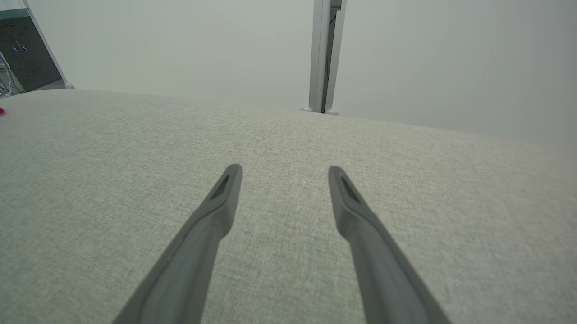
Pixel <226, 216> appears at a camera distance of 3.2 in.
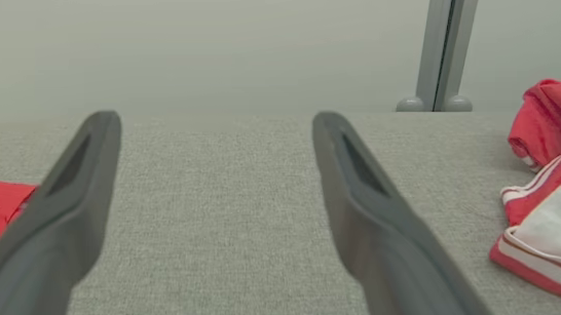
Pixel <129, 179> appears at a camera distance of 14.2 in.
